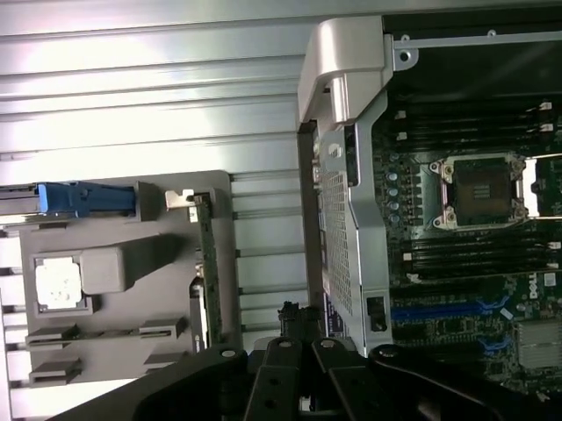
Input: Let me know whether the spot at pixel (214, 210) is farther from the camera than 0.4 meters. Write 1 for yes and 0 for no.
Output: 0
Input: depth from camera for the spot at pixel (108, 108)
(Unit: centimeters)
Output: 36 centimeters.
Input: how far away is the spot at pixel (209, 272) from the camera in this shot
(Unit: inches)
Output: 11 inches.
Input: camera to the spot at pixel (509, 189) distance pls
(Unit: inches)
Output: 14 inches.
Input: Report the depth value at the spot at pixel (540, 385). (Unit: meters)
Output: 0.35 meters.
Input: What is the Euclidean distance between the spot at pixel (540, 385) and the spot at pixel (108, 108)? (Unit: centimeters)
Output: 53 centimeters.
